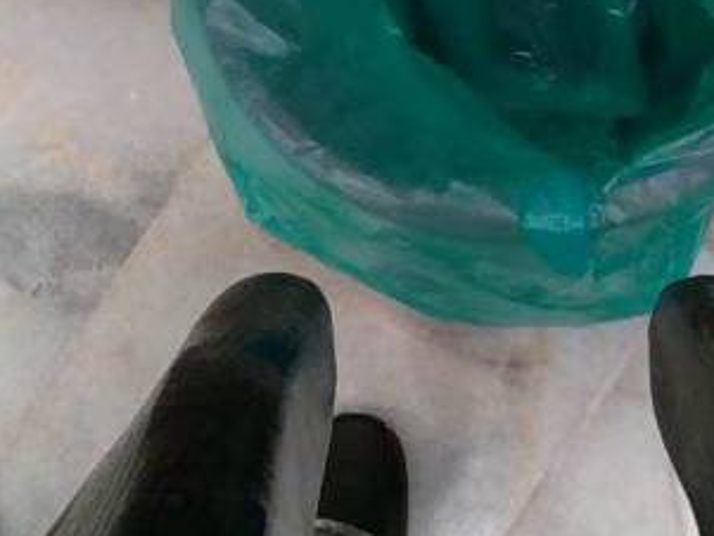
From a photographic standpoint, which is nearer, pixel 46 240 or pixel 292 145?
pixel 292 145

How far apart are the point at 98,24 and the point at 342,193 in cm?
38.1

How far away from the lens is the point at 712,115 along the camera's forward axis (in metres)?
0.39

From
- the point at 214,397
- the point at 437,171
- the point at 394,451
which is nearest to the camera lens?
the point at 214,397

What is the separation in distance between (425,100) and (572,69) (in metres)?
0.23

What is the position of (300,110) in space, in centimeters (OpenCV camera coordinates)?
(-2.3, -6.3, 38.9)

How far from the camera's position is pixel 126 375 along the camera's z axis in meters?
0.66

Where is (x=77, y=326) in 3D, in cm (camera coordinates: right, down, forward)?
(-19.3, 4.1, 66.4)

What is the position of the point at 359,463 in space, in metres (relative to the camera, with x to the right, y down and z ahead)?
(0.002, 0.126, 0.615)

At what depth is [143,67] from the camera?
67.9 centimetres

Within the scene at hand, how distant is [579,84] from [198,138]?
0.861 feet

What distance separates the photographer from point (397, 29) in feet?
1.37

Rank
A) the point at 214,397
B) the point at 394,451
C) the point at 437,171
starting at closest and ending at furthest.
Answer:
the point at 214,397, the point at 437,171, the point at 394,451

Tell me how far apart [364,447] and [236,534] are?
575 millimetres

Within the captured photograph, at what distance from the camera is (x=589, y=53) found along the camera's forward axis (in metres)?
0.58

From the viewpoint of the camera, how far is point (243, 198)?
466mm

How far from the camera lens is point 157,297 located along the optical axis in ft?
2.17

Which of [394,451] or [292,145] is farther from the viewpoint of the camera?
[394,451]

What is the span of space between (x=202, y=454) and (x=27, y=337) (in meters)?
0.64

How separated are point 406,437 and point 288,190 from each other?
277 mm

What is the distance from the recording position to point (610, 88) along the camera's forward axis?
0.59 m

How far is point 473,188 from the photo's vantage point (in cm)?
37.1
